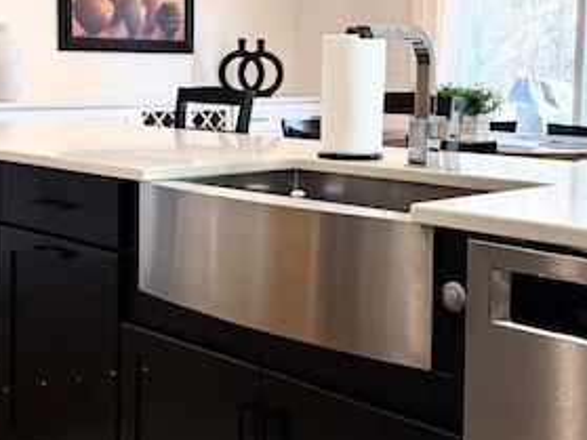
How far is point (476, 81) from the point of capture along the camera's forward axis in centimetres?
577

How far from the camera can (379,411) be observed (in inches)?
62.4

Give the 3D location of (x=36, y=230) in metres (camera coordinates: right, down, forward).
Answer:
(-0.63, 0.02, 2.28)

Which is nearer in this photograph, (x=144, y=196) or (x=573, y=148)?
(x=144, y=196)

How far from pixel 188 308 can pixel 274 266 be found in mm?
290

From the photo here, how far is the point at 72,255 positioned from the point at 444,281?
1.02 meters

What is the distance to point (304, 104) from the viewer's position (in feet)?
19.7

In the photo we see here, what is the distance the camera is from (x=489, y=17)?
5.71 metres

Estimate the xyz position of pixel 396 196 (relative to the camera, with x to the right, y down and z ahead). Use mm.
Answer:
(223, -52, 2030)

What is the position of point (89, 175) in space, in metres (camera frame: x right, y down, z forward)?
(-0.46, -0.10, 2.08)

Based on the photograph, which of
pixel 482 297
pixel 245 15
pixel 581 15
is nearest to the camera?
pixel 482 297

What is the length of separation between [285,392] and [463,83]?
14.3 feet

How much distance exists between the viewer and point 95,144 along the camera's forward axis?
251 cm

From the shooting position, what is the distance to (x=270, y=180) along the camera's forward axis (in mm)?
2207

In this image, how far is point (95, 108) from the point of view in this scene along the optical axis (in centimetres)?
496

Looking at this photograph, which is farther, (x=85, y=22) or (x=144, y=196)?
(x=85, y=22)

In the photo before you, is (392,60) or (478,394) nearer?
(478,394)

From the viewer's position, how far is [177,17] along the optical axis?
5970 millimetres

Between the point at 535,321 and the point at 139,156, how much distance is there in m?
1.12

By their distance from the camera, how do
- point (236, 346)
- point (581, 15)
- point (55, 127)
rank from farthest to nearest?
point (581, 15)
point (55, 127)
point (236, 346)

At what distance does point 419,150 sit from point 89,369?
909 millimetres

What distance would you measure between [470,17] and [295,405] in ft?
14.4

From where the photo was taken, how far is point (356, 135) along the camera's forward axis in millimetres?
2119
